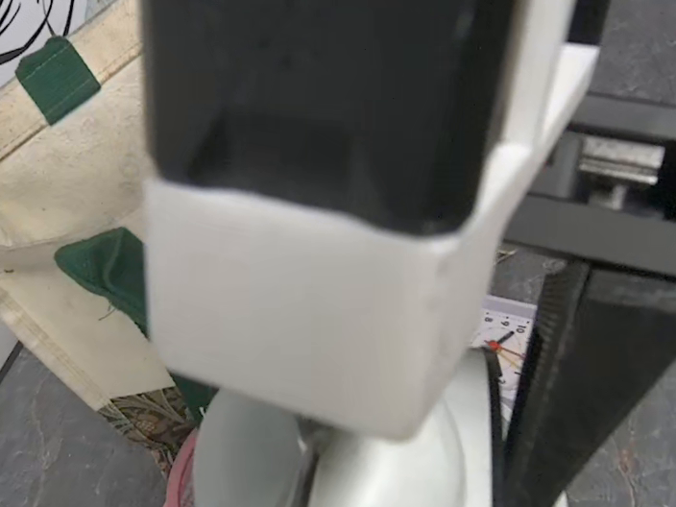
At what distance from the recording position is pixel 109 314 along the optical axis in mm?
330

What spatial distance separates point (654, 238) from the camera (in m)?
0.123

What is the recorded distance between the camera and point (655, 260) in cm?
12.2

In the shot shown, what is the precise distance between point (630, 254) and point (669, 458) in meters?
0.275

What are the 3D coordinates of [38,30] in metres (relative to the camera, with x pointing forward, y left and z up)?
(0.656, 0.316, 0.218)

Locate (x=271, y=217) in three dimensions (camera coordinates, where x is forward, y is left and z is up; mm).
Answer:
(56, 6, 3)

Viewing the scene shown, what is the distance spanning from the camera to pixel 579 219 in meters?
0.125

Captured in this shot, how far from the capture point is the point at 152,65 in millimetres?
61

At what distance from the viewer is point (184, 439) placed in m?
0.440

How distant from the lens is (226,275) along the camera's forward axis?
0.060m

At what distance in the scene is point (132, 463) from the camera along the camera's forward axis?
473 mm

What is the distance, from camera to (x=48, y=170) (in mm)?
399

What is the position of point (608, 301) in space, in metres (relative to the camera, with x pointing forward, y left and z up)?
(0.124, -0.049, -0.009)
